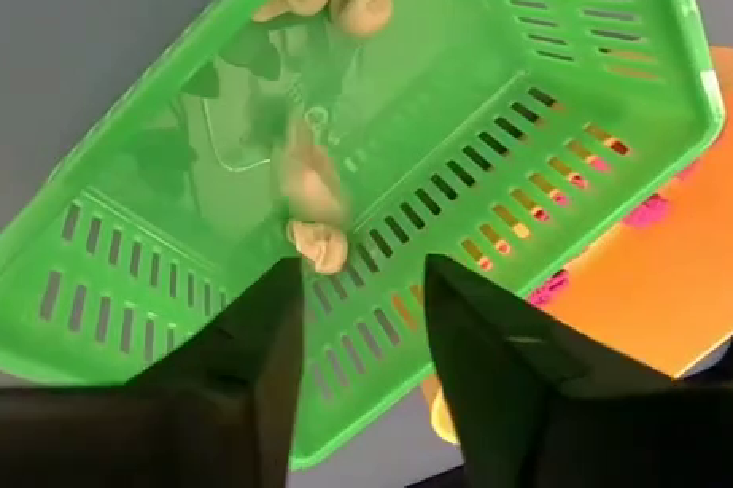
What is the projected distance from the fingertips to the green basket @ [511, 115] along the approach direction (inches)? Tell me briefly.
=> About 2.8 inches.
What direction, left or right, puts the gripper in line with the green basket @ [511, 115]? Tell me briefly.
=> Right!
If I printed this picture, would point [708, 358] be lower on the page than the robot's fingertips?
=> Yes.
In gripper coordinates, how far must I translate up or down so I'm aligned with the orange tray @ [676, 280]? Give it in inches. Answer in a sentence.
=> Move the gripper 1.9 inches down.
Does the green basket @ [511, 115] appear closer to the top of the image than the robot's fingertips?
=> Yes.
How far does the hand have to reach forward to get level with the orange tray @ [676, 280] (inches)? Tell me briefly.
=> 3.5 inches from the fingertips.
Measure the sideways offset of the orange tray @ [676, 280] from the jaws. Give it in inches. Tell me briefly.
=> 5.4 inches right, roughly.
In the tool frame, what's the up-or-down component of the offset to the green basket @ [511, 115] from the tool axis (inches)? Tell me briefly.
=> 0.9 inches up.
